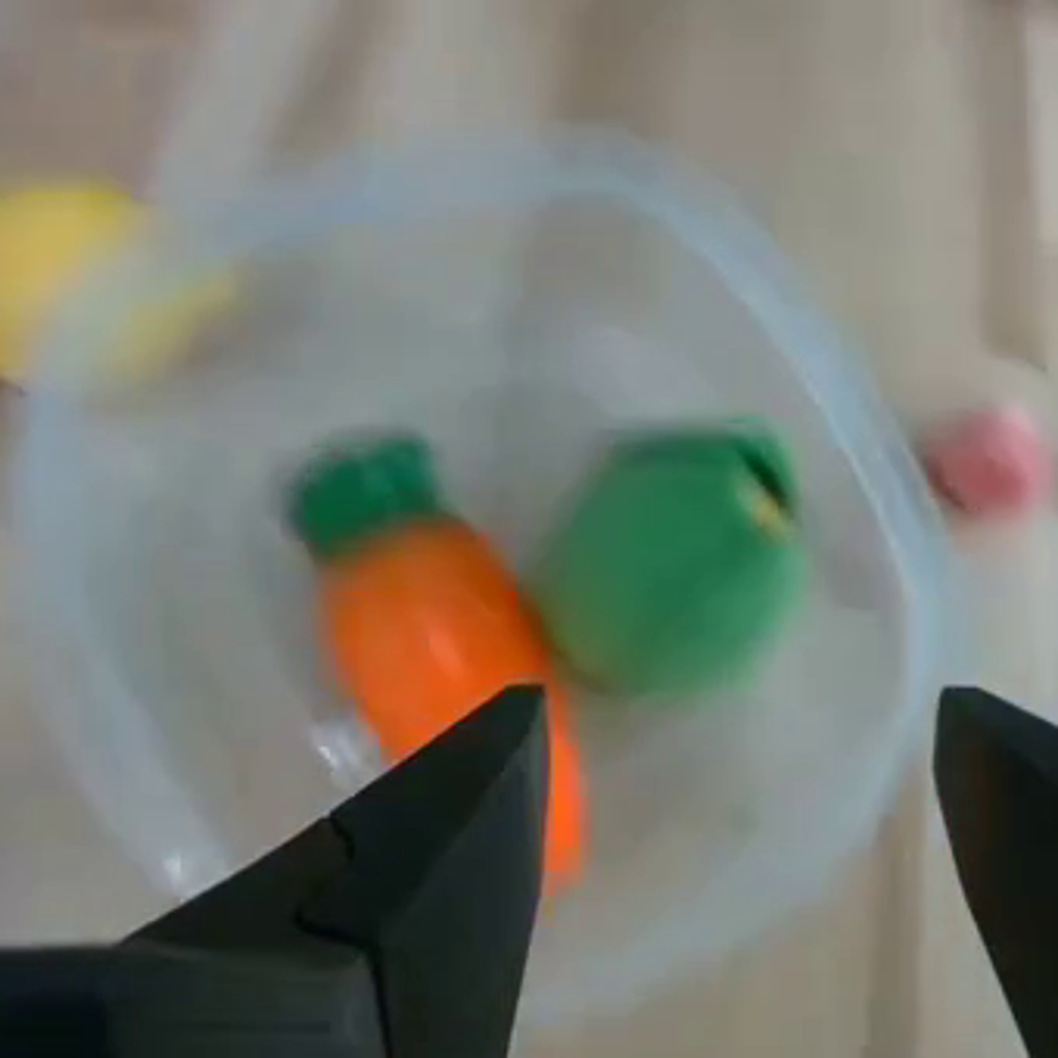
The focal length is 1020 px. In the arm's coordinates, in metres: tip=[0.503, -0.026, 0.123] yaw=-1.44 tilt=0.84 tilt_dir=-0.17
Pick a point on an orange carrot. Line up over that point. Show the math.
Orange carrot: at (446, 667)
Spot straight below the gripper: (536, 870)
Gap right in the image ≈ -0.026 m
Gap up in the image ≈ 0.032 m
Image right, in the arm's axes = (cos(yaw), sin(yaw)) = (cos(-1.44), sin(-1.44)) = (0.130, -0.991)
Image up, in the arm's axes = (-sin(yaw), cos(yaw)) = (0.991, 0.130)
Move = gap right * image right + gap up * image up = -0.026 * (0.130, -0.991) + 0.032 * (0.991, 0.130) = (0.028, 0.030) m
Target = tip + move = (0.503, -0.026) + (0.028, 0.030) = (0.531, 0.004) m
Distance to move = sqrt(0.028^2 + 0.030^2) = 0.041 m
Already lined up (within 0.02 m)? 0.041 >= 0.02, so no
